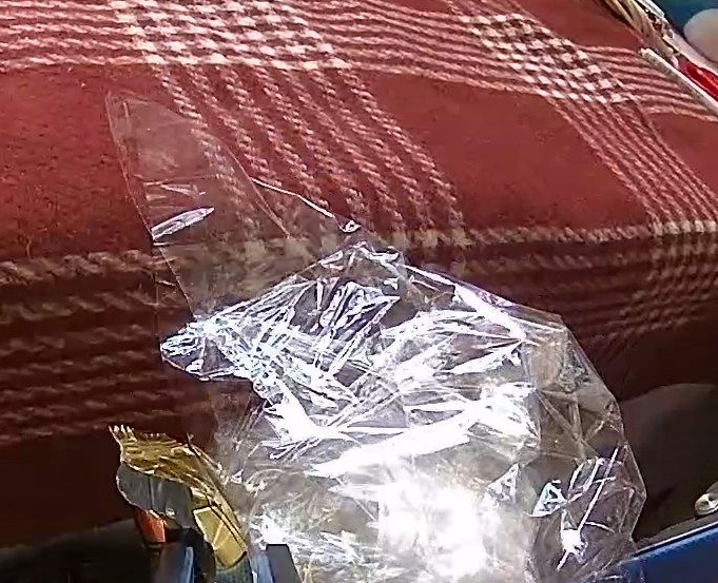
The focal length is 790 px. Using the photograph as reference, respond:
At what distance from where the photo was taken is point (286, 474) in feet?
0.562

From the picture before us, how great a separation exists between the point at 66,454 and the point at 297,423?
11.1cm

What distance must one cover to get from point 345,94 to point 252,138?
0.063 m

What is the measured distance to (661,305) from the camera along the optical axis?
1.274 ft

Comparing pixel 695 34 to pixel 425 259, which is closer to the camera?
pixel 425 259

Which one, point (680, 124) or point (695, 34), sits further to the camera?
point (695, 34)

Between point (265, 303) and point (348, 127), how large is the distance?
0.109 metres

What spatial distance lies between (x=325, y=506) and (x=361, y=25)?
254 millimetres

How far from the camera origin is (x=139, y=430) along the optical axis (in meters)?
0.256

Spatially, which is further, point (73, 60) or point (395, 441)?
point (73, 60)

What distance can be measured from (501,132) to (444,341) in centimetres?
16.6

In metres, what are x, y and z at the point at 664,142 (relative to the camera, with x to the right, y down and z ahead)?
(0.176, -0.086, 0.421)

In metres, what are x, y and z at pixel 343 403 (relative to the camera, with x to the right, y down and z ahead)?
(-0.003, 0.025, 0.180)

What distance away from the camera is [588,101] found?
0.412m

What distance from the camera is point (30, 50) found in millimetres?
251

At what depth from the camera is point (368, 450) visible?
0.569 feet

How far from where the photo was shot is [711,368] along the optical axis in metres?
0.498

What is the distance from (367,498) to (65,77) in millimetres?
174

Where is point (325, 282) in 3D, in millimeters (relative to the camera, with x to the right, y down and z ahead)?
(-9, -3, 203)

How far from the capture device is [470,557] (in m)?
0.164

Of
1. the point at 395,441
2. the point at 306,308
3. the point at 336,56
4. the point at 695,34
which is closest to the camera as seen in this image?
the point at 395,441

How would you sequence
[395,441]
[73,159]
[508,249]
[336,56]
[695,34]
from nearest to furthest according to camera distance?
[395,441] < [73,159] < [508,249] < [336,56] < [695,34]

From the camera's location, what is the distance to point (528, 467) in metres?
0.180
